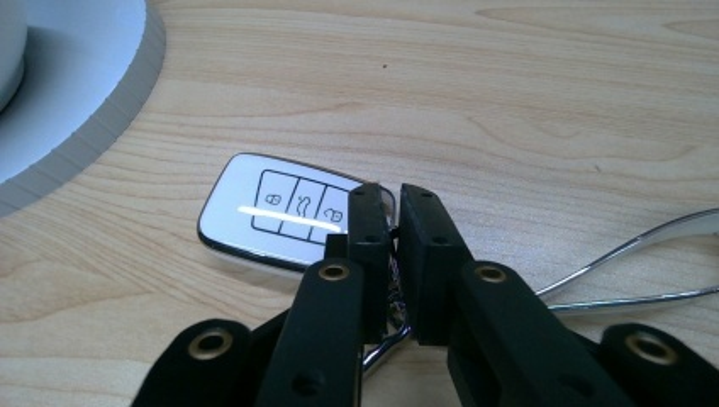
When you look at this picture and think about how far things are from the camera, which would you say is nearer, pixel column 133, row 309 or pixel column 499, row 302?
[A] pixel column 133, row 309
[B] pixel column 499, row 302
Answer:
[B]
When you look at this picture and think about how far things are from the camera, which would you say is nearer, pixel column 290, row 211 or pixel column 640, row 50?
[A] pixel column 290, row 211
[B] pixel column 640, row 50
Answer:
[A]
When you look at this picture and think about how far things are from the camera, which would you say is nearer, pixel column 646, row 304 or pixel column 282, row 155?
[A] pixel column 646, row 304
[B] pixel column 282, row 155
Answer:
[A]
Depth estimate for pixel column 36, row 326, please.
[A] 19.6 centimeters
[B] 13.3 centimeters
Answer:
[B]
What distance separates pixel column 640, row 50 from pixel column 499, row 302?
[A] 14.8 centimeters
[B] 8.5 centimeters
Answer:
[A]
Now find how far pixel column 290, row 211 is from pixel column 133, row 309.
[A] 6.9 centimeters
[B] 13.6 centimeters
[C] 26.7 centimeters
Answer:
[A]
